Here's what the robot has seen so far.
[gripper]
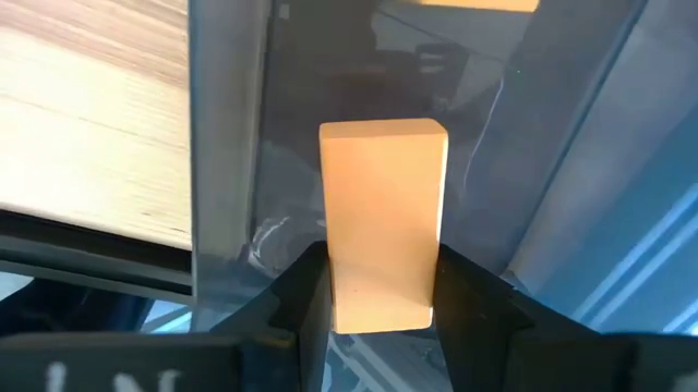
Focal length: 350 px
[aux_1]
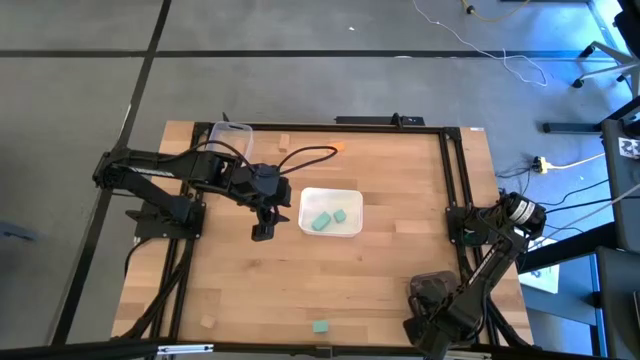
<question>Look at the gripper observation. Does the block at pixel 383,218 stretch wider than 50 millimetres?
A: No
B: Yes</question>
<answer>A: No</answer>
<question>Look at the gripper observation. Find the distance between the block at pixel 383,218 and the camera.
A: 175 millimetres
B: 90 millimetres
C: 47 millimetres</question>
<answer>B: 90 millimetres</answer>
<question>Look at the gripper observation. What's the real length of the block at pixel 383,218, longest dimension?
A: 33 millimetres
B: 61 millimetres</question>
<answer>B: 61 millimetres</answer>
